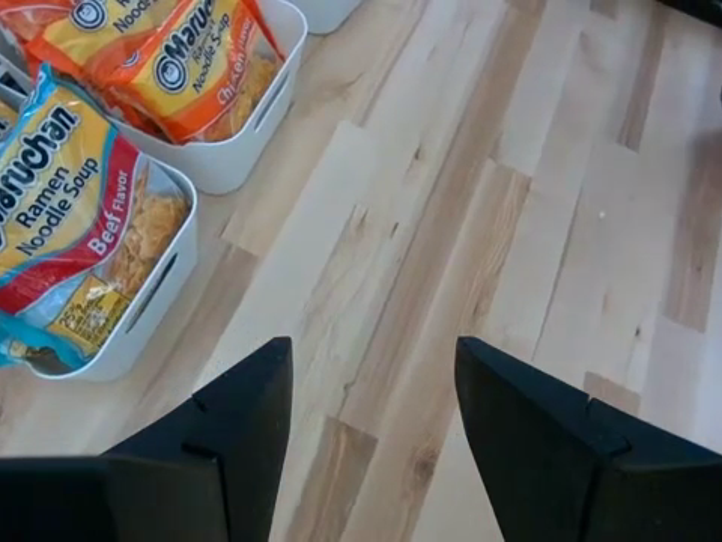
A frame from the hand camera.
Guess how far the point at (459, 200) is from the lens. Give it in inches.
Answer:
Depth: 16.7 inches.
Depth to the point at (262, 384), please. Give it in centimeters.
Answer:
Roughly 7.9 centimeters.
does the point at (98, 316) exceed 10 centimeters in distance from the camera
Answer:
Yes
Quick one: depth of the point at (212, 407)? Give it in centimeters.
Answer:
I'd say 7.1 centimeters.
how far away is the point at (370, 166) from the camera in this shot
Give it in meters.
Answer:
0.420 meters or so.
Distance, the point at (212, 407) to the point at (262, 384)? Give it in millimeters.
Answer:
Just about 10 millimeters.
